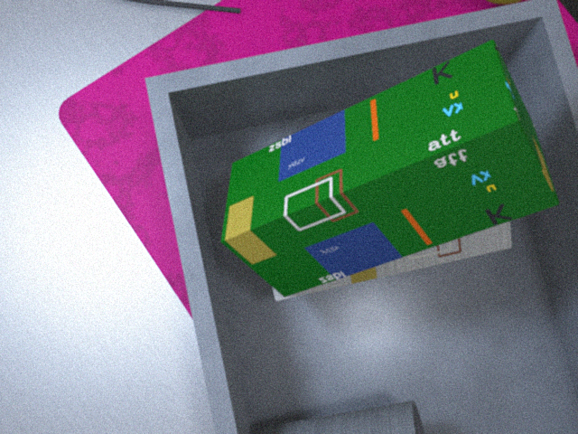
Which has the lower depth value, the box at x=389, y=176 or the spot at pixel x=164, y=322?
the box at x=389, y=176
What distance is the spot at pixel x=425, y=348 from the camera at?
519 mm
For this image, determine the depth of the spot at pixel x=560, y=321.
517 mm
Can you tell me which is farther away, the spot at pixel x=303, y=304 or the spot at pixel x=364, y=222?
the spot at pixel x=303, y=304
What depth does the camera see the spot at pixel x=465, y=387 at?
515 mm
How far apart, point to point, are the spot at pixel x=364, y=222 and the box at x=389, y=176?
40 mm
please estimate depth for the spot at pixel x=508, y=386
516 mm
